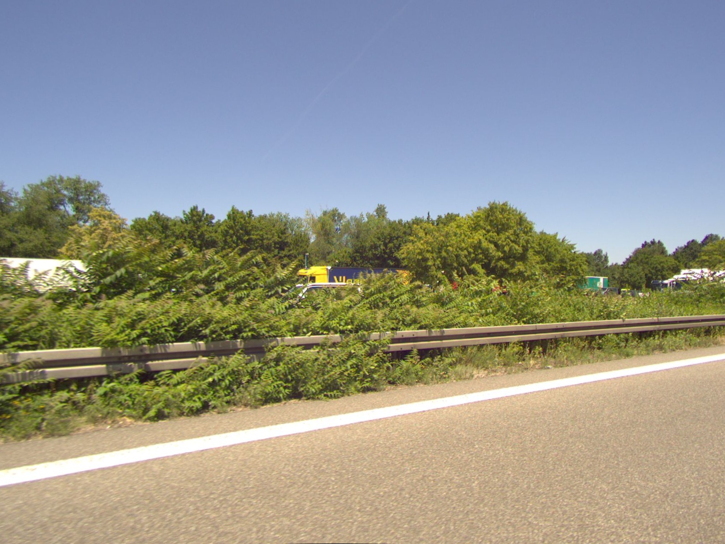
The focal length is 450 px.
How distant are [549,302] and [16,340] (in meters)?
8.83

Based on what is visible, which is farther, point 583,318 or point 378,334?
point 583,318

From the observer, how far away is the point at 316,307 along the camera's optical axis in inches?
300

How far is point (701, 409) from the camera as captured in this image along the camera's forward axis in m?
5.58

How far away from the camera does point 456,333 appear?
7842mm

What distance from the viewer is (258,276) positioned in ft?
23.2

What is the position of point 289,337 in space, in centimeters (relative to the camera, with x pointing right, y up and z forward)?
(-99, -85, 594)

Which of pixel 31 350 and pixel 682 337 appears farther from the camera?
pixel 682 337

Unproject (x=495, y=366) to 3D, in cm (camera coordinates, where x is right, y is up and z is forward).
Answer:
(227, -156, 777)

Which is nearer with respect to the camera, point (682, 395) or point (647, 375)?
point (682, 395)

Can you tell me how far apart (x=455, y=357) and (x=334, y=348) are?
2712 mm

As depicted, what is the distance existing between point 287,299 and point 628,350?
7.82m

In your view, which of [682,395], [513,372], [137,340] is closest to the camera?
[137,340]

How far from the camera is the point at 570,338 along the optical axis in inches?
390

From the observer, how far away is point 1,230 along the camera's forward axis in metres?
57.3

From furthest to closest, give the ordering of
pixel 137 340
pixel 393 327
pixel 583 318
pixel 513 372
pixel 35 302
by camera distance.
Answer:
pixel 583 318
pixel 393 327
pixel 513 372
pixel 35 302
pixel 137 340

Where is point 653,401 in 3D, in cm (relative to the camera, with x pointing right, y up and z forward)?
(364, -157, 579)

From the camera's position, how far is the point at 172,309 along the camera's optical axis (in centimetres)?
553

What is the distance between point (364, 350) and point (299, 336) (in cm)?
93

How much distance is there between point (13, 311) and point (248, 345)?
8.64 ft

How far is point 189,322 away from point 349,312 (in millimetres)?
2289

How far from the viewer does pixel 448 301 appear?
8.94 m

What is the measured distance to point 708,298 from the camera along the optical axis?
16057mm
